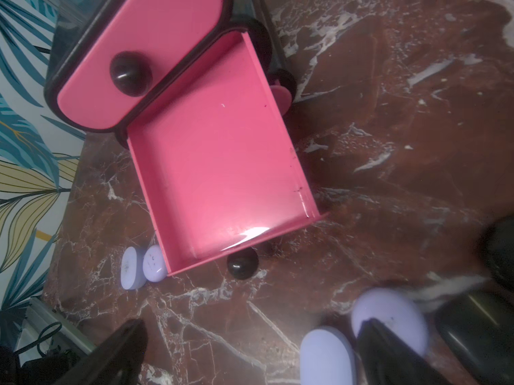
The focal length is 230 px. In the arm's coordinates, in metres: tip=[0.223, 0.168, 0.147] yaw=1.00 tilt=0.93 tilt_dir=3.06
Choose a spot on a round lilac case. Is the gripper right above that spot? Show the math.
Round lilac case: pixel (381, 303)
Where the gripper would land: (334, 305)
Gap right in the image ≈ 0.040 m
Gap up in the image ≈ 0.004 m
Image right, in the arm's axes = (cos(yaw), sin(yaw)) = (cos(1.00), sin(1.00)) = (0.540, 0.841)
Image up, in the arm's axes = (-sin(yaw), cos(yaw)) = (-0.841, 0.540)
Move = gap right × image right + gap up × image up = 0.040 × (0.540, 0.841) + 0.004 × (-0.841, 0.540) = (0.018, 0.036) m
New position = tip + move = (0.223, 0.168) + (0.018, 0.036) = (0.241, 0.204) m
Distance to move = √(0.018² + 0.036²) = 0.040 m
Lined up (within 0.02 m)? 0.040 ≥ 0.02, so no
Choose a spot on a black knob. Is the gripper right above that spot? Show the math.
Black knob: pixel (130, 72)
Where the gripper would land: (334, 305)
Gap right in the image ≈ -0.094 m
Gap up in the image ≈ 0.157 m
Image right, in the arm's axes = (cos(yaw), sin(yaw)) = (cos(1.00), sin(1.00)) = (0.540, 0.841)
Image up, in the arm's axes = (-sin(yaw), cos(yaw)) = (-0.841, 0.540)
Move = gap right × image right + gap up × image up = -0.094 × (0.540, 0.841) + 0.157 × (-0.841, 0.540) = (-0.183, 0.006) m
New position = tip + move = (0.223, 0.168) + (-0.183, 0.006) = (0.040, 0.174) m
Distance to move = √((-0.183)² + 0.006²) = 0.183 m
Lined up (within 0.02 m)? 0.183 ≥ 0.02, so no
